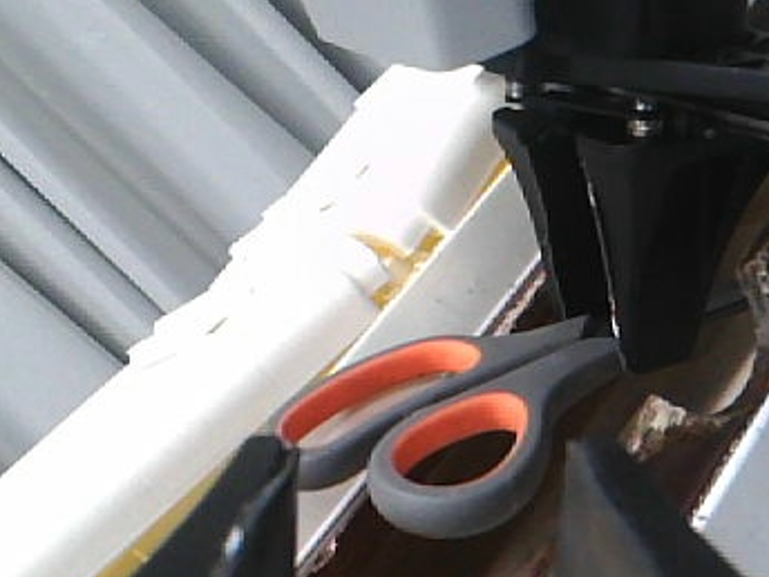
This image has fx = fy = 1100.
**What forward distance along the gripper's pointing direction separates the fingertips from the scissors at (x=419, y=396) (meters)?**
Approx. 0.134 m

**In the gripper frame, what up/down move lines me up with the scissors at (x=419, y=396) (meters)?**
0.065 m down

